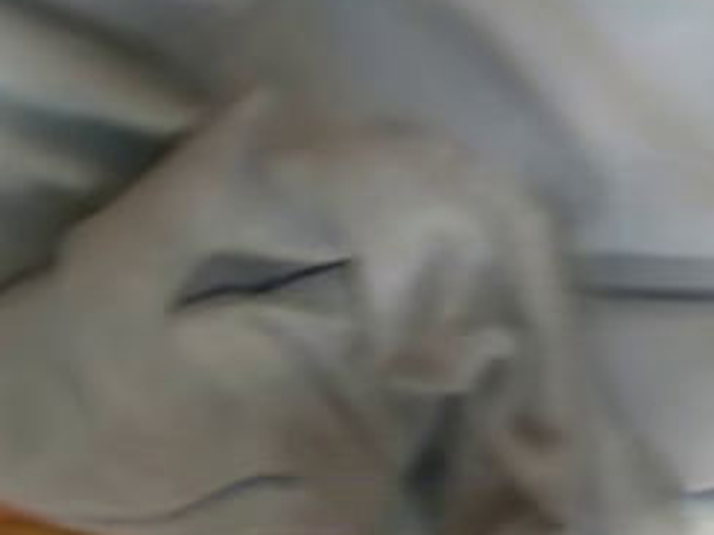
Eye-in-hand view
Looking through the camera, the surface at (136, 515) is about 21.4cm away.
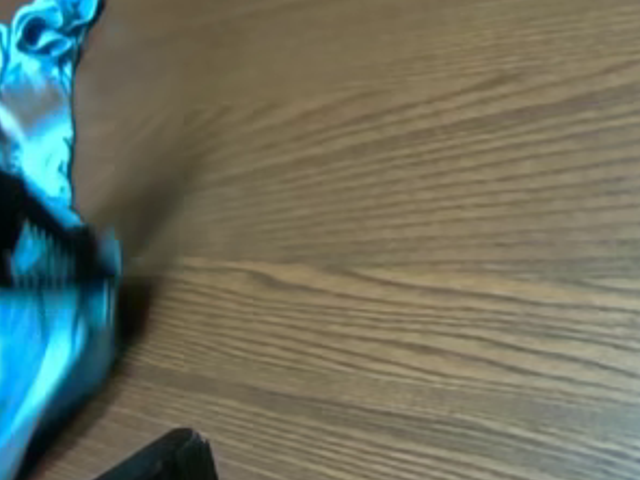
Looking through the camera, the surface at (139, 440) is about 45.2cm away.
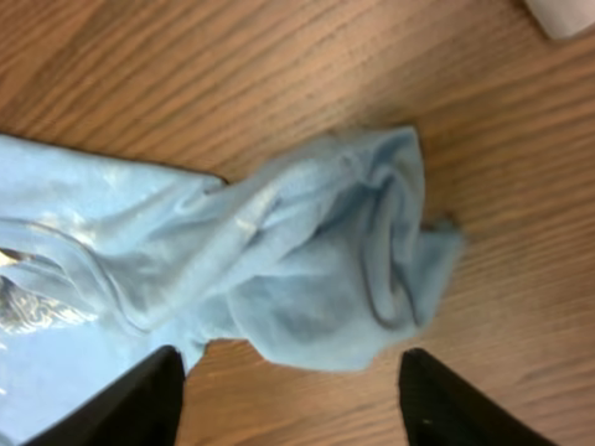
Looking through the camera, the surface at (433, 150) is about 20.3cm away.
